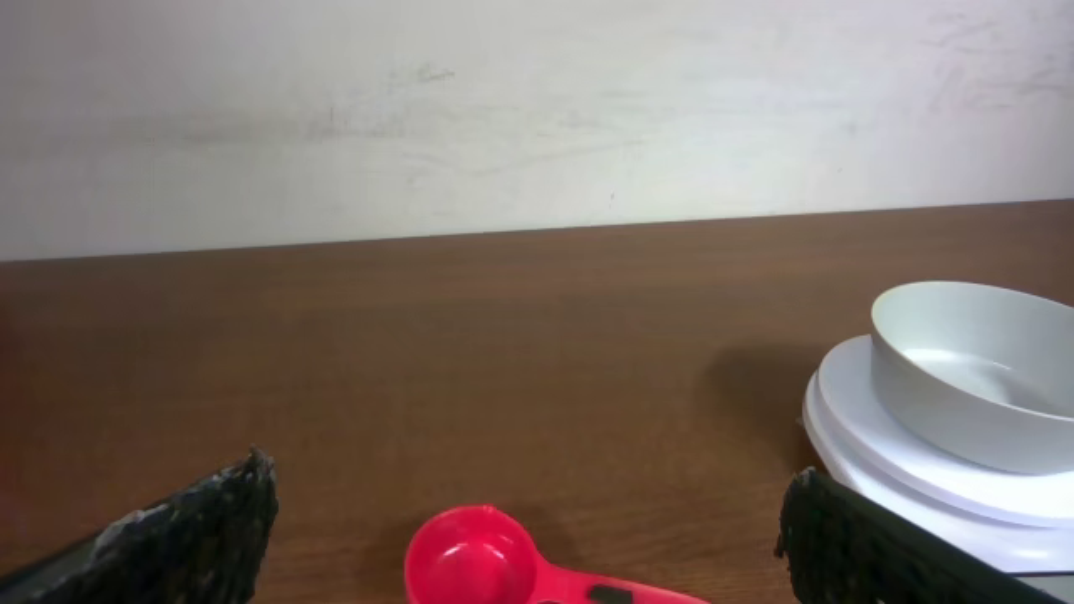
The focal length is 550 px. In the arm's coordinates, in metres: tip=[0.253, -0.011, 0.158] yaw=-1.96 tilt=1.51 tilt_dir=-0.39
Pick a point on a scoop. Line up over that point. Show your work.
Scoop: at (475, 561)
Going straight down, the gripper lands: below the picture
Error right in the picture ≈ -0.036 m
Error up in the picture ≈ 0.095 m
Picture right, in the arm's axes = (cos(yaw), sin(yaw)) = (cos(-1.96), sin(-1.96)) = (-0.379, -0.925)
Picture up, in the arm's axes = (-sin(yaw), cos(yaw)) = (0.925, -0.379)
Move = error right × picture right + error up × picture up = -0.036 × (-0.379, -0.925) + 0.095 × (0.925, -0.379) = (0.102, -0.003) m
Target = tip + move = (0.253, -0.011) + (0.102, -0.003) = (0.355, -0.014) m
Distance to move = √(0.102² + (-0.003)²) = 0.102 m
Lined up before the move (within 0.02 m)? 0.102 ≥ 0.02, so no
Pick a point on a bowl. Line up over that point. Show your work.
Bowl: at (970, 341)
Going straight down, the gripper lands: below the picture
Error right in the picture ≈ 0.253 m
Error up in the picture ≈ 0.202 m
Picture right, in the arm's axes = (cos(yaw), sin(yaw)) = (cos(-1.96), sin(-1.96)) = (-0.379, -0.925)
Picture up, in the arm's axes = (-sin(yaw), cos(yaw)) = (0.925, -0.379)
Move = error right × picture right + error up × picture up = 0.253 × (-0.379, -0.925) + 0.202 × (0.925, -0.379) = (0.091, -0.311) m
Target = tip + move = (0.253, -0.011) + (0.091, -0.311) = (0.344, -0.322) m
Distance to move = √(0.091² + (-0.311)²) = 0.324 m
Lined up before the move (within 0.02 m)? 0.324 ≥ 0.02, so no
